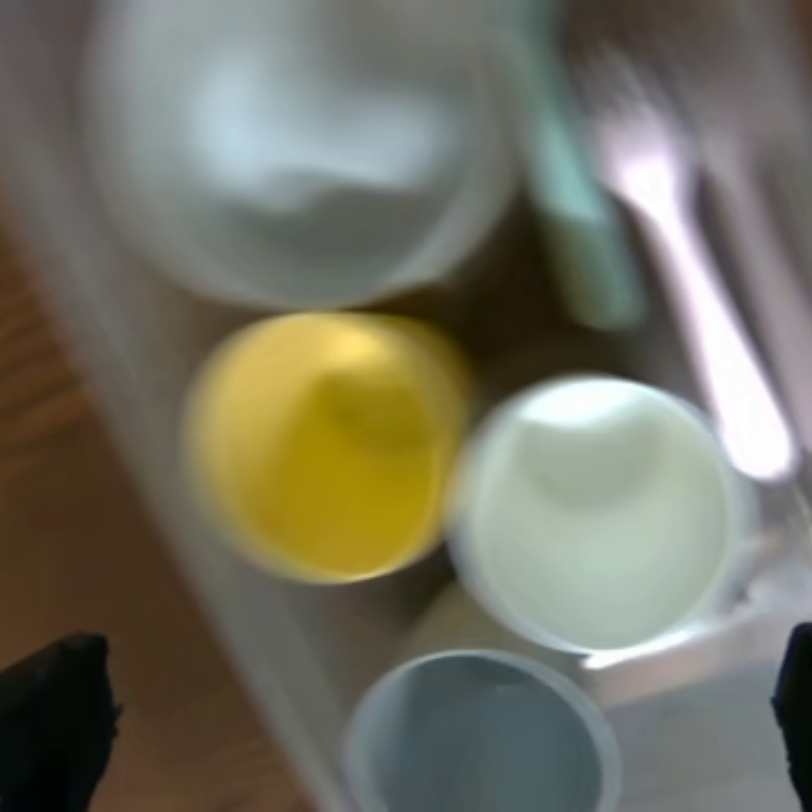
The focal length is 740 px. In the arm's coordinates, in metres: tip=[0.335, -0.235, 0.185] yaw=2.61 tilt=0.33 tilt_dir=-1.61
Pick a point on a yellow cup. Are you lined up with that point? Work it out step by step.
Yellow cup: at (325, 416)
Where the gripper would land: (487, 470)
Gap right in the image ≈ -0.065 m
Gap up in the image ≈ 0.000 m
Image right, in the arm's axes = (cos(yaw), sin(yaw)) = (cos(2.61), sin(2.61)) = (-0.862, 0.507)
Image up, in the arm's axes = (-sin(yaw), cos(yaw)) = (-0.507, -0.862)
Move = gap right × image right + gap up × image up = -0.065 × (-0.862, 0.507) + 0.000 × (-0.507, -0.862) = (0.056, -0.033) m
Target = tip + move = (0.335, -0.235) + (0.056, -0.033) = (0.391, -0.268) m
Length of the move = √(0.056² + (-0.033)²) = 0.065 m
Lined up (within 0.02 m)? 0.065 ≥ 0.02, so no
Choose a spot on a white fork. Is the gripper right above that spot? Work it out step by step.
White fork: at (641, 138)
Where the gripper would land: (487, 470)
Gap right in the image ≈ 0.044 m
Gap up in the image ≈ 0.100 m
Image right, in the arm's axes = (cos(yaw), sin(yaw)) = (cos(2.61), sin(2.61)) = (-0.862, 0.507)
Image up, in the arm's axes = (-sin(yaw), cos(yaw)) = (-0.507, -0.862)
Move = gap right × image right + gap up × image up = 0.044 × (-0.862, 0.507) + 0.100 × (-0.507, -0.862) = (-0.089, -0.064) m
Target = tip + move = (0.335, -0.235) + (-0.089, -0.064) = (0.246, -0.299) m
Length of the move = √((-0.089)² + (-0.064)²) = 0.110 m
Lined up (within 0.02 m)? 0.110 ≥ 0.02, so no
